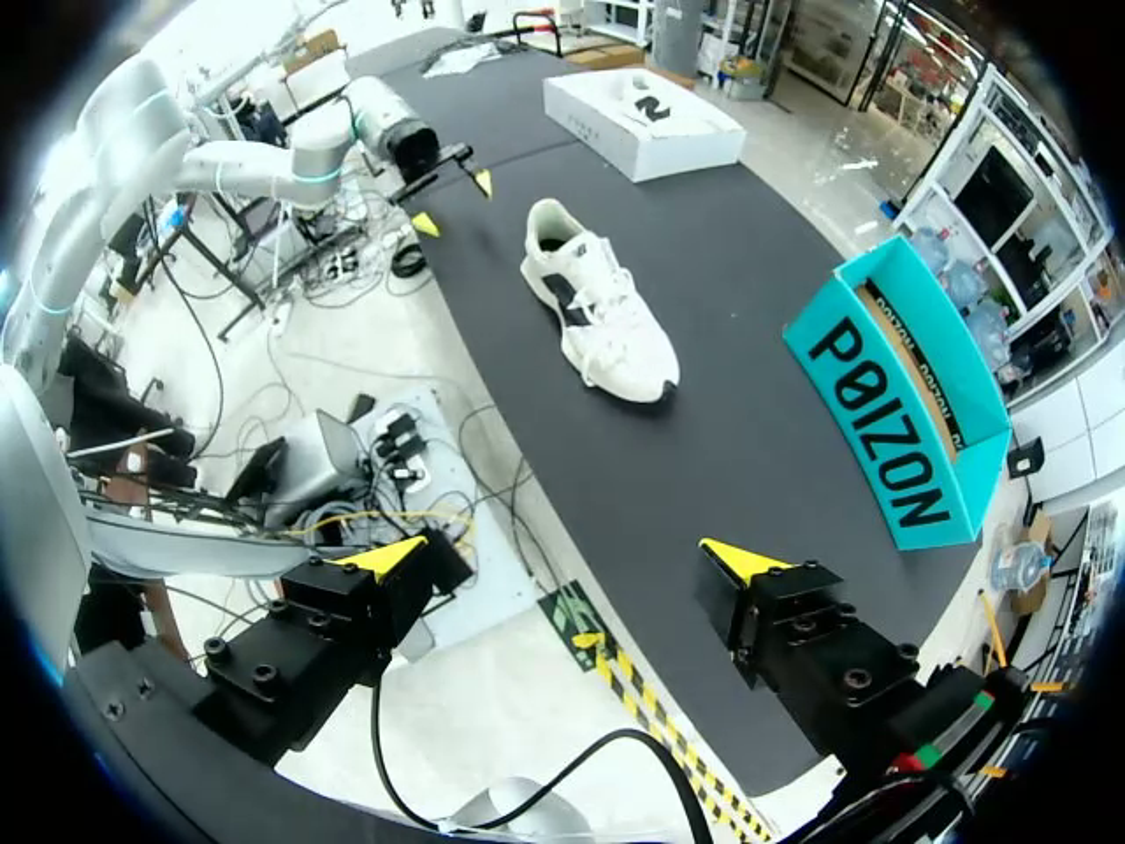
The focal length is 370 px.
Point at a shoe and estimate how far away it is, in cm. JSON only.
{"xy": [616, 341], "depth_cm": 40.8}
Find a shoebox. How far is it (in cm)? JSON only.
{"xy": [651, 127], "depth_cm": 64.1}
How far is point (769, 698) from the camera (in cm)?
32.5
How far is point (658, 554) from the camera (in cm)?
39.9
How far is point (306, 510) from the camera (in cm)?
91.0
